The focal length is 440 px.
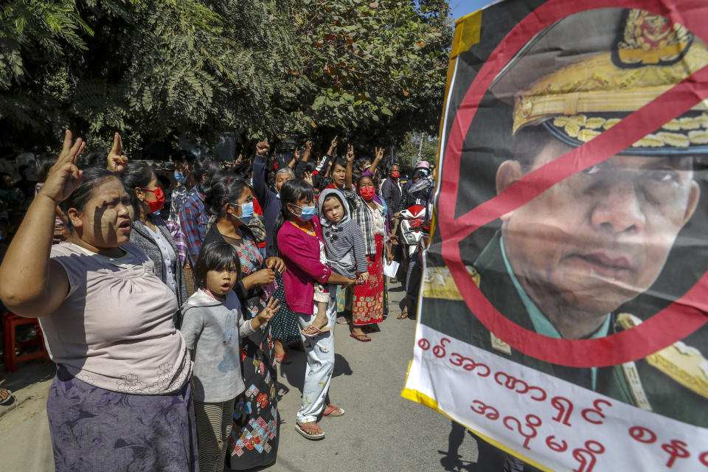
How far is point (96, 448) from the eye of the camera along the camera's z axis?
153 cm

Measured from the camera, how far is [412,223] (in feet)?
18.5

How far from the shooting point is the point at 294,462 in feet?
9.18

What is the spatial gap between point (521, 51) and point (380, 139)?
44.6ft

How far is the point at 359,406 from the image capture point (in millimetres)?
3443

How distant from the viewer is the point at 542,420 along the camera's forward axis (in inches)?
48.9

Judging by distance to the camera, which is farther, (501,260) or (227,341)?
(227,341)

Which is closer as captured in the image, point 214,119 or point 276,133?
point 214,119

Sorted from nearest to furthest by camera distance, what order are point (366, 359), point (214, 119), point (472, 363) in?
1. point (472, 363)
2. point (366, 359)
3. point (214, 119)

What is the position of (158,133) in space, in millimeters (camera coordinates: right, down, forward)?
(-2558, -1334, 5781)

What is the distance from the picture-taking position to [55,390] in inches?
60.2

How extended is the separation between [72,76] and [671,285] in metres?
4.91

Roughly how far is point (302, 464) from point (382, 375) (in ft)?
4.32

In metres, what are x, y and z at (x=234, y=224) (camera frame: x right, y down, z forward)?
(-0.74, -0.07, 2.73)

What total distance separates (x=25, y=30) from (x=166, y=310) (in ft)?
8.16

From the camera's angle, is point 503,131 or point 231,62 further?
point 231,62

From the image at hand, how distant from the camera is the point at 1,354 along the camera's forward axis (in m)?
4.34

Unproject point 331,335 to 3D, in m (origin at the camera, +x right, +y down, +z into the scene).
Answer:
(-0.15, 0.66, 2.96)

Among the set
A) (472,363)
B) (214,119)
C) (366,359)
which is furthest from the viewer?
(214,119)

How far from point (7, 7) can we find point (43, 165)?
123 centimetres

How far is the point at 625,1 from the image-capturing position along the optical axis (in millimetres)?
1067

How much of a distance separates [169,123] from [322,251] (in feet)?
8.39

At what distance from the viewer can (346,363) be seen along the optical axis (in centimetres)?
420
